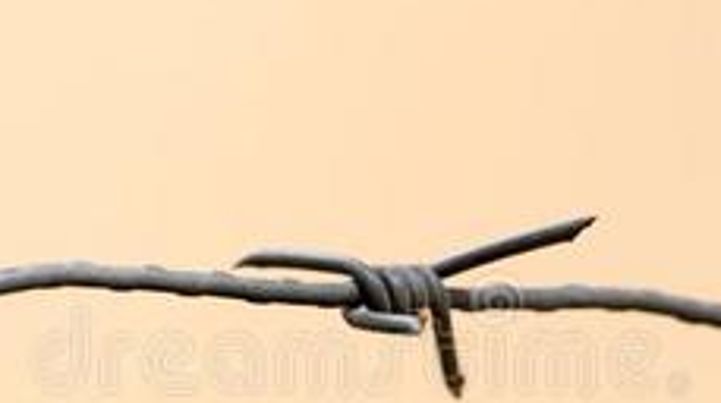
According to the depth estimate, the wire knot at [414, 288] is 41.1 cm from the camera.
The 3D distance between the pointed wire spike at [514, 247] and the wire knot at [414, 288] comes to 1.5 cm.
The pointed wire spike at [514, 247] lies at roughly 40.4 cm from the camera.
